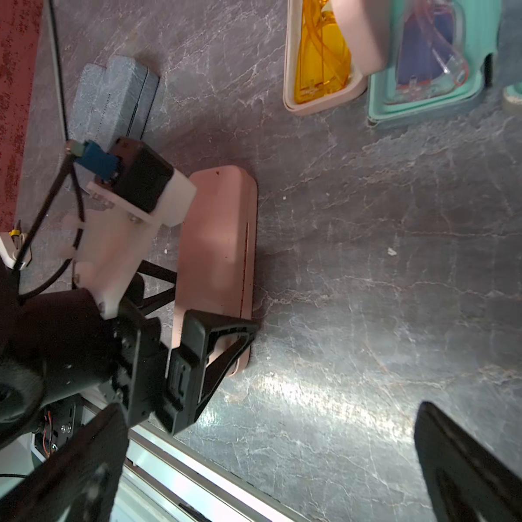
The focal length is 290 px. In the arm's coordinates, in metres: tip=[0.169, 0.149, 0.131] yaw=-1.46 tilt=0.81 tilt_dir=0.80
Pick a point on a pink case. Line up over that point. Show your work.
Pink case: at (216, 252)
Where the gripper would land: (372, 358)
Offset right in the picture ≈ -0.120 m
Offset up in the picture ≈ 0.073 m
Picture right, in the arm's axes = (cos(yaw), sin(yaw)) = (cos(-1.46), sin(-1.46)) = (0.111, -0.994)
Picture up, in the arm's axes = (-sin(yaw), cos(yaw)) = (0.994, 0.111)
Move = offset right × picture right + offset up × picture up = -0.120 × (0.111, -0.994) + 0.073 × (0.994, 0.111) = (0.059, 0.127) m
Goal = tip + move = (0.169, 0.149) + (0.059, 0.127) = (0.228, 0.276) m
Length of the move = √(0.059² + 0.127²) = 0.140 m
Already lined up (within 0.02 m)? 0.140 ≥ 0.02, so no
